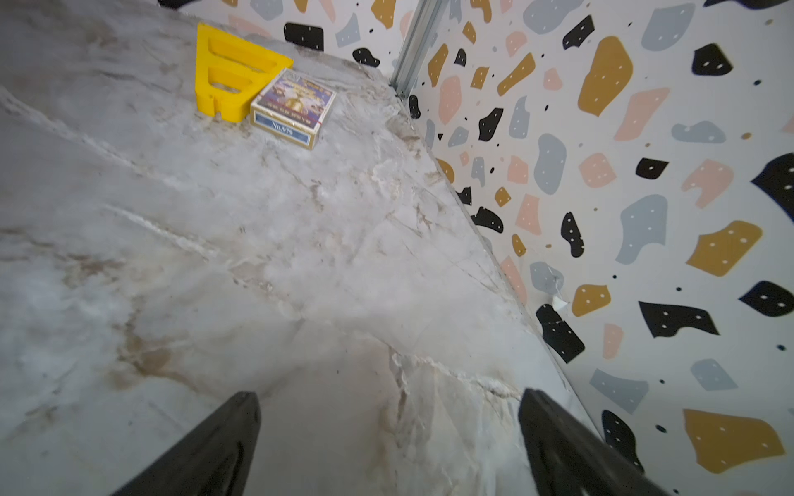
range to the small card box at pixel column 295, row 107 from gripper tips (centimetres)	26.4
